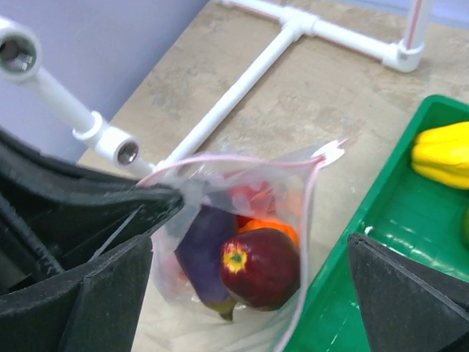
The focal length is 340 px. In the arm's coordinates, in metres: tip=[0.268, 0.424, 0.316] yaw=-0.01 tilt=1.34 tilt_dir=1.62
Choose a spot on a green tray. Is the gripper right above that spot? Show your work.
Green tray: pixel (411, 209)
Going straight down, the gripper lands at: (305, 328)
Offset right in the image ~ 0.141 m
Offset up in the image ~ 0.136 m
Image right, in the arm's axes = (cos(yaw), sin(yaw)) = (cos(-0.01), sin(-0.01)) = (1.000, -0.010)
Image up, in the arm's axes = (-sin(yaw), cos(yaw)) = (0.010, 1.000)
Move = offset right * image right + offset up * image up = 0.141 * (1.000, -0.010) + 0.136 * (0.010, 1.000) = (0.142, 0.135) m
Goal = tip + move = (0.268, 0.424) + (0.142, 0.135) = (0.410, 0.559) m
Distance to move = sqrt(0.142**2 + 0.135**2) = 0.196 m
Lined up (within 0.02 m)? 0.196 >= 0.02, so no
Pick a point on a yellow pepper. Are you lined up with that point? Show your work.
Yellow pepper: pixel (455, 149)
Going straight down, the gripper lands at: (305, 328)
Offset right in the image ~ 0.186 m
Offset up in the image ~ 0.176 m
Image right, in the arm's axes = (cos(yaw), sin(yaw)) = (cos(-0.01), sin(-0.01)) = (1.000, -0.010)
Image up, in the arm's axes = (-sin(yaw), cos(yaw)) = (0.010, 1.000)
Move = offset right * image right + offset up * image up = 0.186 * (1.000, -0.010) + 0.176 * (0.010, 1.000) = (0.188, 0.174) m
Goal = tip + move = (0.268, 0.424) + (0.188, 0.174) = (0.456, 0.598) m
Distance to move = sqrt(0.188**2 + 0.174**2) = 0.256 m
Lined up (within 0.02 m)? 0.256 >= 0.02, so no
